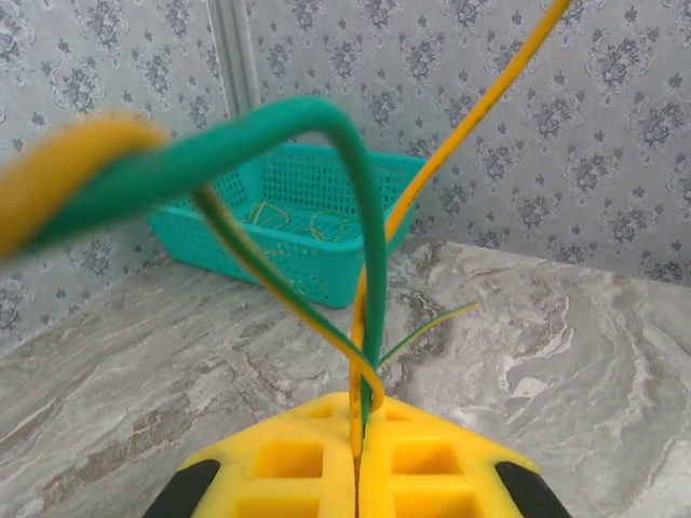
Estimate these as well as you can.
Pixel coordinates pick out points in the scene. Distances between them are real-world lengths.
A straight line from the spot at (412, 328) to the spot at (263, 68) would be 48.8 cm long.
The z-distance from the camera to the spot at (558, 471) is 30.8 cm.
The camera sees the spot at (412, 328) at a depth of 44.8 cm.
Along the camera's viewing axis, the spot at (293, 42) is 63.2 cm out.
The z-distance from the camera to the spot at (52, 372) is 42.0 cm.
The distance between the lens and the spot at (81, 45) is 47.8 cm.
